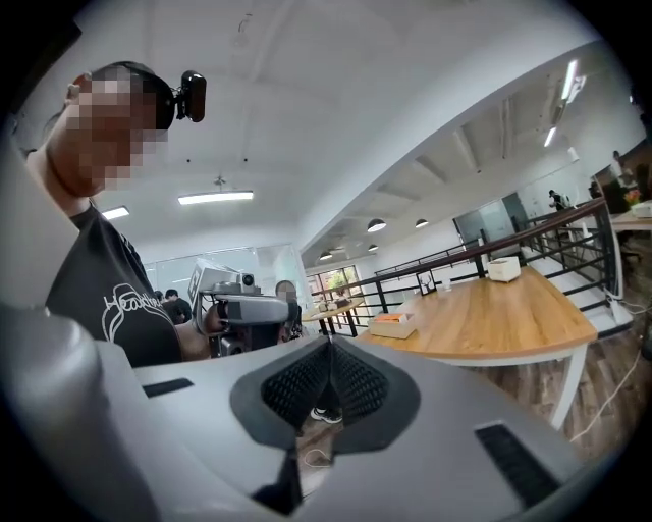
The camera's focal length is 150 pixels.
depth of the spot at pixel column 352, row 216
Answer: I'd say 5708 mm.
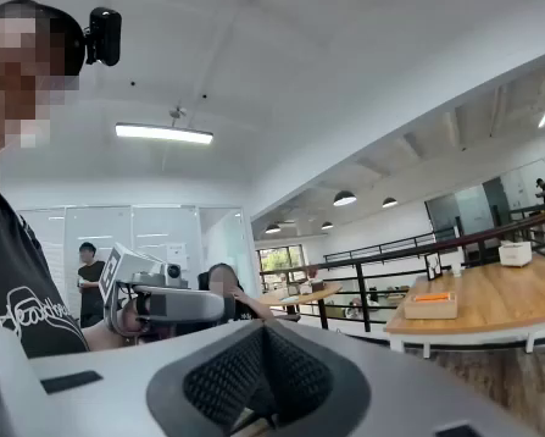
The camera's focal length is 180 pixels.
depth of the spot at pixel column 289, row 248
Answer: I'd say 6740 mm.
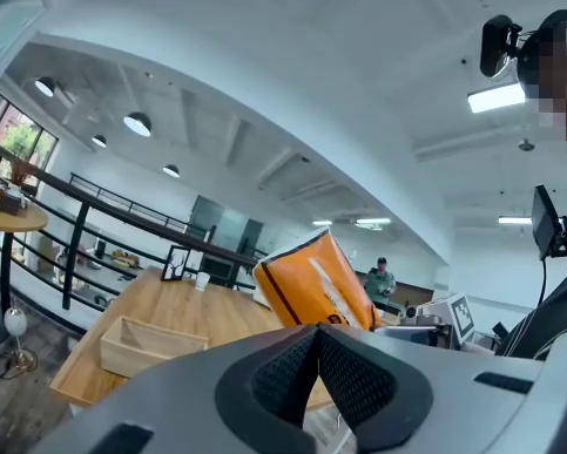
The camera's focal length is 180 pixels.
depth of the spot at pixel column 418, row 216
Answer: I'd say 2597 mm.
